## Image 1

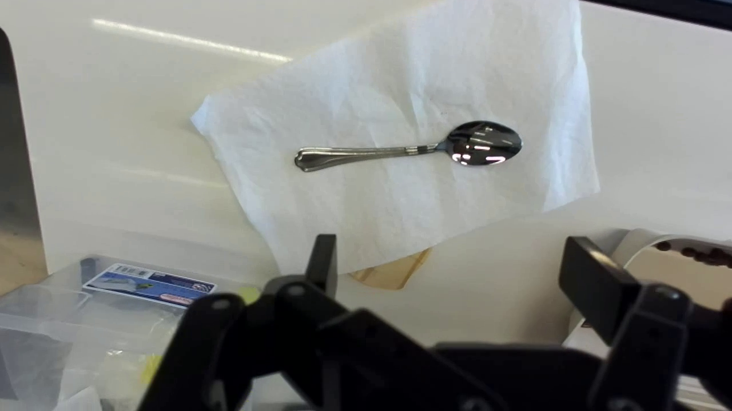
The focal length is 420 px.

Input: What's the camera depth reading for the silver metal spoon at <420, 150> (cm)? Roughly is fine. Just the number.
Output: 32
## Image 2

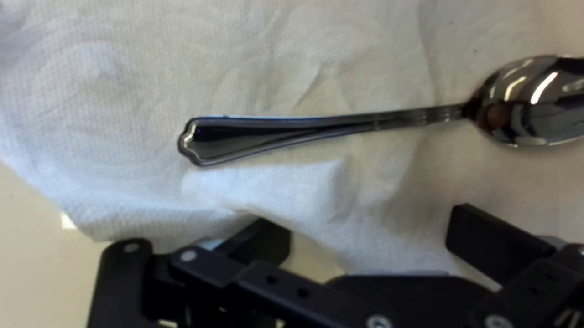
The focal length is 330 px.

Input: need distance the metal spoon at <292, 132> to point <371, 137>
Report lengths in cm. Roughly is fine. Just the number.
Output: 3
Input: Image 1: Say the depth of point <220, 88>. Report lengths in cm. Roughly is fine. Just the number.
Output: 31
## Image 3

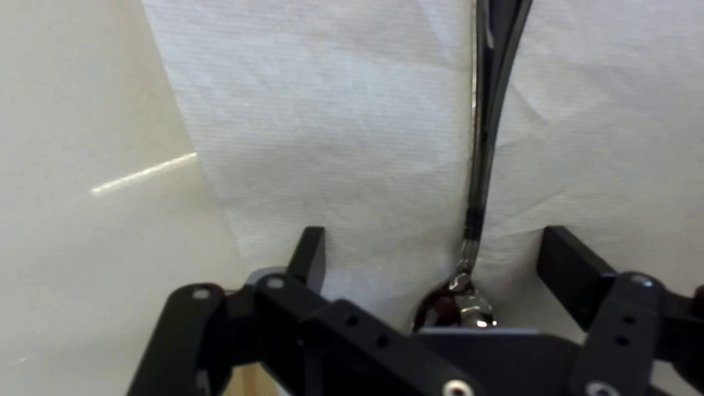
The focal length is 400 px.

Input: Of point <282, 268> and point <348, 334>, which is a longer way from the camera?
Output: point <282, 268>
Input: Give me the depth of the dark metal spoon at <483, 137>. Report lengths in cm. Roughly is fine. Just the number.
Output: 14
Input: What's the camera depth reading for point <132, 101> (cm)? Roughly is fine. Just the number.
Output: 13
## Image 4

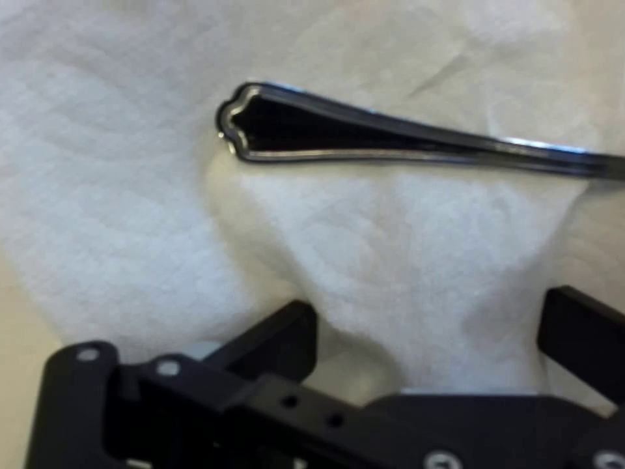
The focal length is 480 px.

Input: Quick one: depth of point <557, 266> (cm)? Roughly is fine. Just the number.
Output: 14
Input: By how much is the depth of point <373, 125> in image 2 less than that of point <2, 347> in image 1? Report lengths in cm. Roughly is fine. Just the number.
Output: 18
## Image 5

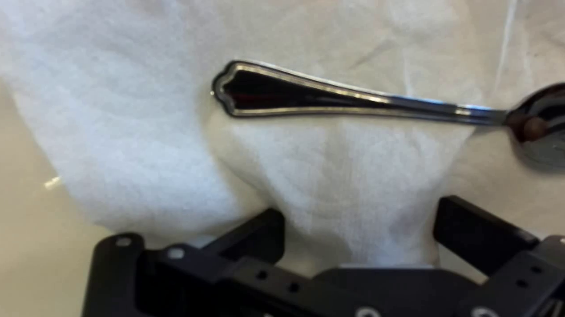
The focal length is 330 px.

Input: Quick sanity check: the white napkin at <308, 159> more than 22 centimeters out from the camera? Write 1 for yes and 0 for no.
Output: 0
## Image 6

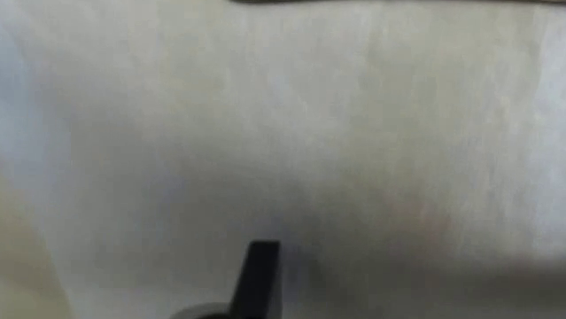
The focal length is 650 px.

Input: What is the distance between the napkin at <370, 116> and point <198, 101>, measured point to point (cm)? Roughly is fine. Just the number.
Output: 4
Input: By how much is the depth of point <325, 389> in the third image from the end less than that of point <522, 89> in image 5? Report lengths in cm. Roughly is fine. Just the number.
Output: 5
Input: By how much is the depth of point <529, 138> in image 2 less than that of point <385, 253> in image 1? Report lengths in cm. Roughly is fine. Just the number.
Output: 23
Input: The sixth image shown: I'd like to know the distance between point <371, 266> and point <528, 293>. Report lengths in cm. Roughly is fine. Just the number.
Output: 4
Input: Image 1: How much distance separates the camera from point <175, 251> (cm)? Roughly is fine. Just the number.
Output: 37
